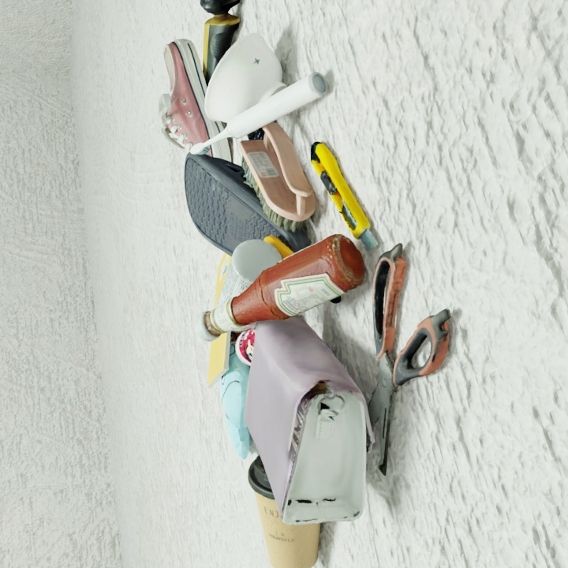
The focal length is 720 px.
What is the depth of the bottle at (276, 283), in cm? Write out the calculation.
Opposite edges: (201, 330), (360, 253)
Physical span across the view ≈ 18.7 cm
Span in the image = √((360 − 201)² + (330 − 253)²) = 177 px
Distance from the camera = focal length × physical span ÷ span in the image = 720 × 18.7 ÷ 177 = 76.1 cm
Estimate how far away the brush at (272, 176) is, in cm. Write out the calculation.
Opposite edges: (255, 131), (300, 226)
Physical span across the view ≈ 12.2 cm
Span in the image = √((300 − 255)² + (226 − 131)²) = 105 px
Distance from the camera = focal length × physical span ÷ span in the image = 720 × 12.2 ÷ 105 = 83.7 cm
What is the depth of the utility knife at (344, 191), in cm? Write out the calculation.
Opposite edges: (313, 143), (374, 249)
Physical span across the view ≈ 12.7 cm
Span in the image = √((374 − 313)² + (249 − 143)²) = 122 px
Distance from the camera = focal length × physical span ÷ span in the image = 720 × 12.7 ÷ 122 = 75.0 cm
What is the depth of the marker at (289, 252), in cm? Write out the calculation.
Opposite edges: (269, 235), (338, 303)
Physical span across the view ≈ 10.9 cm
Span in the image = √((338 − 269)² + (303 − 235)²) = 97 px
Distance from the camera = focal length × physical span ÷ span in the image = 720 × 10.9 ÷ 97 = 80.9 cm
